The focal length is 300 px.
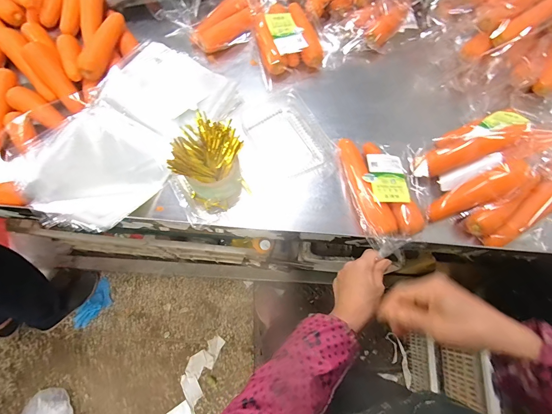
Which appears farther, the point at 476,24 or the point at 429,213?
the point at 476,24

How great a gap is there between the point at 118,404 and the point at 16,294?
0.571 meters

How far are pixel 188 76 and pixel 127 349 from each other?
1126 mm

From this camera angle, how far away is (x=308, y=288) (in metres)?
1.294

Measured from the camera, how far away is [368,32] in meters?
0.652

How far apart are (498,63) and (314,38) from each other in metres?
0.392

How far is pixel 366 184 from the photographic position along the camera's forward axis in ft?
1.704

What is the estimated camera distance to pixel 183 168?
0.484m

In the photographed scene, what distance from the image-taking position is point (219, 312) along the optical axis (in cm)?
130.2

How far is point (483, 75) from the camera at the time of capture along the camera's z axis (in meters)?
0.640

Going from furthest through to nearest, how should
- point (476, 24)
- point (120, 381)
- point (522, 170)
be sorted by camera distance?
1. point (120, 381)
2. point (476, 24)
3. point (522, 170)

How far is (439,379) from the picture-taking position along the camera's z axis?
94.6 cm

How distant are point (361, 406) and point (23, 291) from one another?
40.00 inches

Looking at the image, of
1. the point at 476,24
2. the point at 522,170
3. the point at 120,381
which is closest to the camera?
the point at 522,170

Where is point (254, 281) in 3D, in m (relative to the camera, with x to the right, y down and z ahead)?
(-0.094, 0.326, 1.335)

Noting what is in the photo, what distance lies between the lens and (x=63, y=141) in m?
0.538

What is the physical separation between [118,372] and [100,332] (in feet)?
0.580

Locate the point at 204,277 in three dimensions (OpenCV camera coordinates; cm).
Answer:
(-30.9, 30.6, 132.8)

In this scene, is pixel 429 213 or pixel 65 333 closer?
pixel 429 213

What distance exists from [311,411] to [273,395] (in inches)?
1.79

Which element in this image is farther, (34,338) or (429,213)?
(34,338)

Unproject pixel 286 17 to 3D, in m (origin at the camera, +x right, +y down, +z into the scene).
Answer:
(0.023, -0.404, 0.645)

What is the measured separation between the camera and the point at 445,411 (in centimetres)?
25.1
